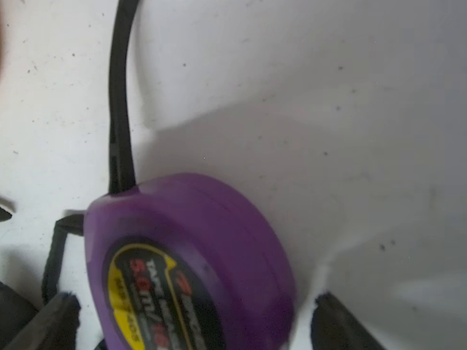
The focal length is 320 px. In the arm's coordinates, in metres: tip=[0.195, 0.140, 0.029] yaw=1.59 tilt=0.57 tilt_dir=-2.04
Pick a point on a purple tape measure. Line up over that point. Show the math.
Purple tape measure: at (173, 236)
Going straight down, the gripper lands at: (190, 311)
Offset right in the picture ≈ -0.002 m
Offset up in the picture ≈ 0.026 m
Picture right, in the arm's axes = (cos(yaw), sin(yaw)) = (cos(1.59), sin(1.59)) = (-0.019, 1.000)
Picture up, in the arm's axes = (-sin(yaw), cos(yaw)) = (-1.000, -0.019)
Move = offset right × picture right + offset up × picture up = -0.002 × (-0.019, 1.000) + 0.026 × (-1.000, -0.019) = (-0.026, -0.002) m
Target = tip + move = (0.195, 0.140) + (-0.026, -0.002) = (0.169, 0.138) m
Distance to move = √((-0.026)² + (-0.002)²) = 0.026 m
Lined up before moving (within 0.02 m)? 0.026 ≥ 0.02, so no
